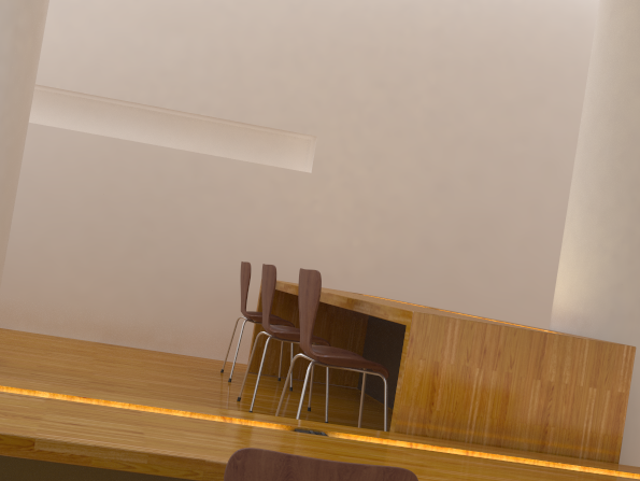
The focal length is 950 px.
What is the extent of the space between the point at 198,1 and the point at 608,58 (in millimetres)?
3499

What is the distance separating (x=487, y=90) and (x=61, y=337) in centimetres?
346

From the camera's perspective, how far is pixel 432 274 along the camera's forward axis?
6.85 meters

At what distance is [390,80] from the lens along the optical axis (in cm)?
679

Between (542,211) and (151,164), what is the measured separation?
2.84 m

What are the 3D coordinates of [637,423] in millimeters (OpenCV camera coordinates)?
(1179, 682, 3634)

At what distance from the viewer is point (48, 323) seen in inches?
247

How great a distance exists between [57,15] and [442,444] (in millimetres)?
4557

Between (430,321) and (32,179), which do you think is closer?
(430,321)

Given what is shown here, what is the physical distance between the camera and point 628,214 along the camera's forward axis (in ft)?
11.9

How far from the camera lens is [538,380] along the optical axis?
3089 mm

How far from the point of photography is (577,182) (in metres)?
3.81

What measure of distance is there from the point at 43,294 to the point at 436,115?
3.01 m

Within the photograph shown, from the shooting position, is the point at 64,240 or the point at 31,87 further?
the point at 64,240

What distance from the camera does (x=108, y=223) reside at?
20.9ft

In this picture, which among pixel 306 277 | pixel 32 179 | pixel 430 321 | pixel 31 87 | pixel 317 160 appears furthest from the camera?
pixel 317 160

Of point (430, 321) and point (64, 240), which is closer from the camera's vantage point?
point (430, 321)

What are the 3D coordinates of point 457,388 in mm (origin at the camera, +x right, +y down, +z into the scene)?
(431, 467, 3032)

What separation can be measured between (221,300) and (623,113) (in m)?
3.50

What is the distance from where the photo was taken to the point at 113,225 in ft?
20.9

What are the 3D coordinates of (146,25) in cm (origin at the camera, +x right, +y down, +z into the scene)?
(-118, -146, 643)

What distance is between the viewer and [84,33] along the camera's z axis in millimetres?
6346

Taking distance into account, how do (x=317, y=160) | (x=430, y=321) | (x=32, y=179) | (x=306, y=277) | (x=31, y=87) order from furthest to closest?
(x=317, y=160)
(x=32, y=179)
(x=31, y=87)
(x=306, y=277)
(x=430, y=321)
